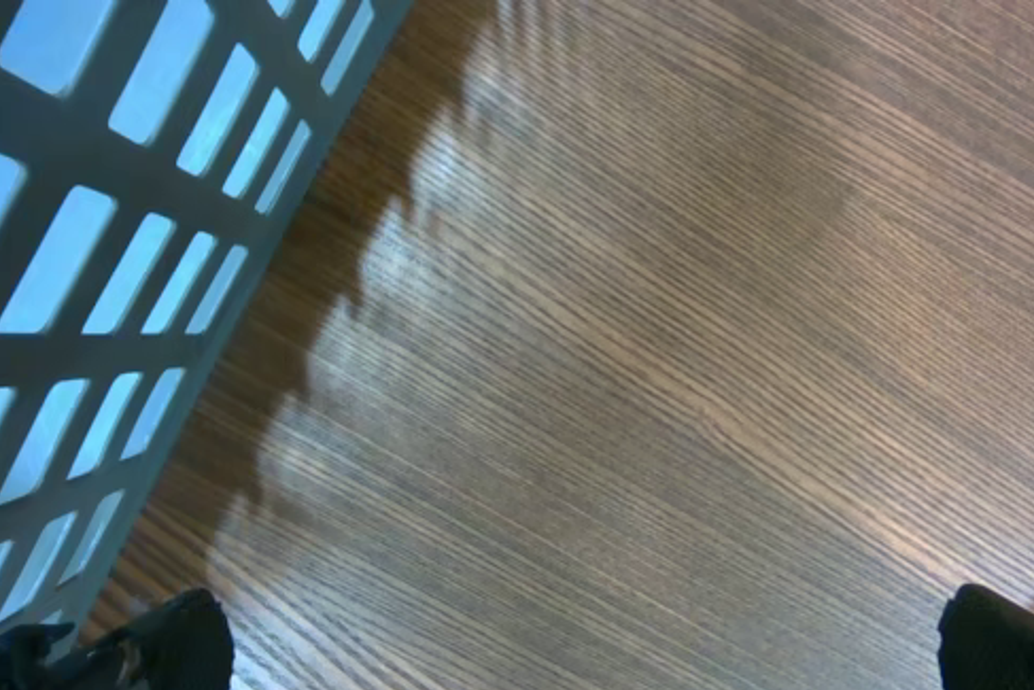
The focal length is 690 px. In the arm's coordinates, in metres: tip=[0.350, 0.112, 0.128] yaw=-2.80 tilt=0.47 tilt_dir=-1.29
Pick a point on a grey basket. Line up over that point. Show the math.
Grey basket: at (128, 119)
Where the gripper would land: (572, 489)
Gap right in the image ≈ -0.087 m
Gap up in the image ≈ 0.084 m
Image right, in the arm's axes = (cos(yaw), sin(yaw)) = (cos(-2.80), sin(-2.80)) = (-0.942, -0.335)
Image up, in the arm's axes = (-sin(yaw), cos(yaw)) = (0.335, -0.942)
Move = gap right × image right + gap up × image up = -0.087 × (-0.942, -0.335) + 0.084 × (0.335, -0.942) = (0.110, -0.050) m
Target = tip + move = (0.350, 0.112) + (0.110, -0.050) = (0.460, 0.062) m
Distance to move = √(0.110² + (-0.050)²) = 0.121 m
Lined up to begin with (within 0.02 m)? 0.121 ≥ 0.02, so no
